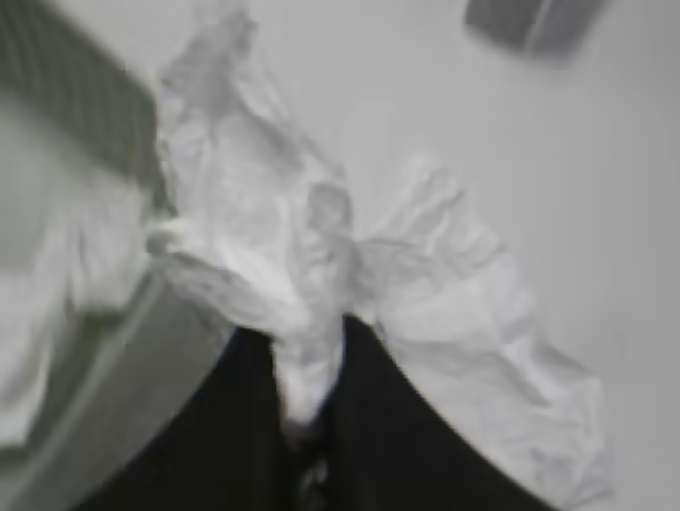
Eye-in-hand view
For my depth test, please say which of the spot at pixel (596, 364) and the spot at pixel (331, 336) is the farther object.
the spot at pixel (596, 364)

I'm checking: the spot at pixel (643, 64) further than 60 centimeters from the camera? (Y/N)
N

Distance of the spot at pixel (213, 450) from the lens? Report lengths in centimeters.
around 7.6 centimeters

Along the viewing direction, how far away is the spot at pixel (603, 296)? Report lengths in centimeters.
around 32.9 centimeters

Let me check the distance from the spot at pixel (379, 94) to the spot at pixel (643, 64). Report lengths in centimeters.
around 14.0 centimeters

